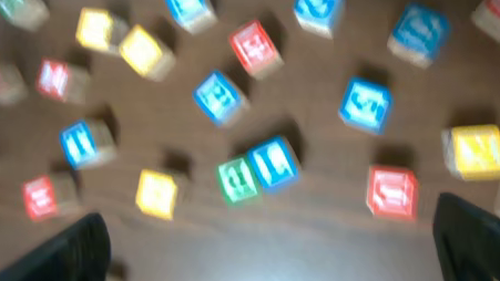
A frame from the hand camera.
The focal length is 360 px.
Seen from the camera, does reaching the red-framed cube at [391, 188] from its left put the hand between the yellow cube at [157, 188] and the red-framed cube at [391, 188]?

yes

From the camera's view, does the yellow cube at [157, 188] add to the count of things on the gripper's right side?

no

